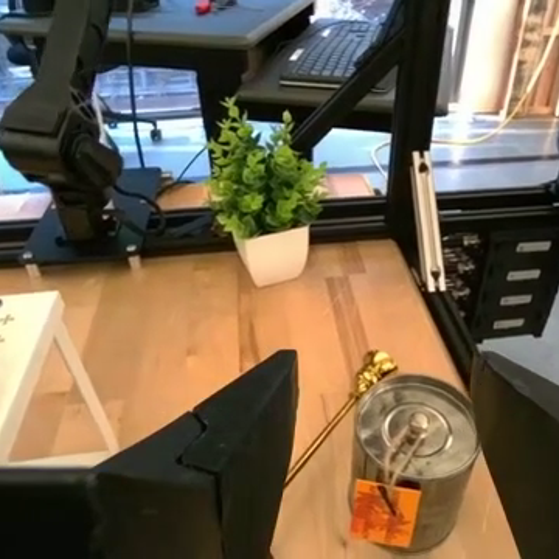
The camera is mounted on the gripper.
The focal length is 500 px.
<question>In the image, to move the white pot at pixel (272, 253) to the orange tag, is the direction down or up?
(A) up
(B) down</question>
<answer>B</answer>
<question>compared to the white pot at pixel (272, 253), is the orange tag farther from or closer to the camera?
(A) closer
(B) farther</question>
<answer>A</answer>
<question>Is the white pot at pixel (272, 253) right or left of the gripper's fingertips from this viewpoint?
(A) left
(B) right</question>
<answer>A</answer>
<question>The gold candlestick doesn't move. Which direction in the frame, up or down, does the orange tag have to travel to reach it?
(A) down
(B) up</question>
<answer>B</answer>
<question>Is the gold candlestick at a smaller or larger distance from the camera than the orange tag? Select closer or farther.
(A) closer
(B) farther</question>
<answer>B</answer>
